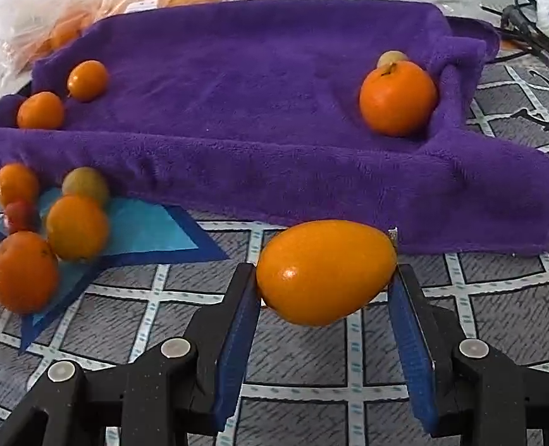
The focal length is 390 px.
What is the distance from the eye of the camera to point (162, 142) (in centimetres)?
17.8

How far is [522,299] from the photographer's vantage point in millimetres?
131

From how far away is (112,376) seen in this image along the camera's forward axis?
78 mm

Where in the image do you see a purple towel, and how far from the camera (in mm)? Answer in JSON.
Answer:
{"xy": [254, 86], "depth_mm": 260}

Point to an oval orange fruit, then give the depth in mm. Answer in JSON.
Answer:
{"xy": [327, 273], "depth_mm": 103}

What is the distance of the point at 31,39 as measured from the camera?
349 millimetres

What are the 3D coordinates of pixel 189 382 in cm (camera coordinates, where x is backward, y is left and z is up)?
(-7.7, 1.9, -3.4)

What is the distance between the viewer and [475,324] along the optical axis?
5.10 inches

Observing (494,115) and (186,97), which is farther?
(186,97)

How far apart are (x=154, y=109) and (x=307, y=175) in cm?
15.6

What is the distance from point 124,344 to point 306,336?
0.075m

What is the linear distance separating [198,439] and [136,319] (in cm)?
6.0

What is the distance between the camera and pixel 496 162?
5.36 inches

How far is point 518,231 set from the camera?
5.59 inches

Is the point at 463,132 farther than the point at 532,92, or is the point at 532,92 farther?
the point at 532,92

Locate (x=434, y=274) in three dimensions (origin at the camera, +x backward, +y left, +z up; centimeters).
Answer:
(-14.9, -6.4, -2.2)

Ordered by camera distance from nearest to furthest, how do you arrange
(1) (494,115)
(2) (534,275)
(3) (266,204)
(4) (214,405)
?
(4) (214,405)
(2) (534,275)
(3) (266,204)
(1) (494,115)

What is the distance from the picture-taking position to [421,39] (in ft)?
0.826

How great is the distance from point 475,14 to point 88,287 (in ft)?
1.300

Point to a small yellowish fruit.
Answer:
(391, 58)
